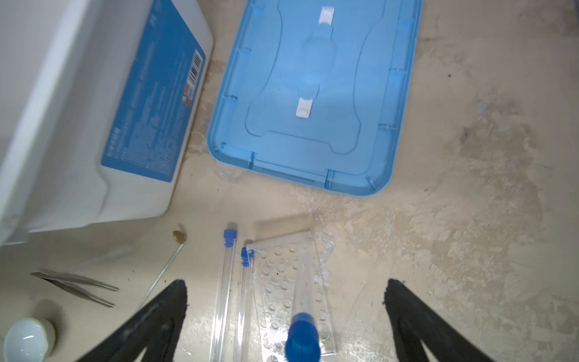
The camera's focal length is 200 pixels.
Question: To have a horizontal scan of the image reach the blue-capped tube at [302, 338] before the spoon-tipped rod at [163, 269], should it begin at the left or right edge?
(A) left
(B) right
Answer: (B)

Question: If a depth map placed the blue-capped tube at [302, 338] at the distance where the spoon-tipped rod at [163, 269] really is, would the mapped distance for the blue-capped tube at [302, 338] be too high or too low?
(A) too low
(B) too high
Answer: (B)

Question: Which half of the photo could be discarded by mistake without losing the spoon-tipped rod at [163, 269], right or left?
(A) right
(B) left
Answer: (A)

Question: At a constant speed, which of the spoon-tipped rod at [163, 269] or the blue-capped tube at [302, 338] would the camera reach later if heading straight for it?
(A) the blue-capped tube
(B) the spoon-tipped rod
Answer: (B)

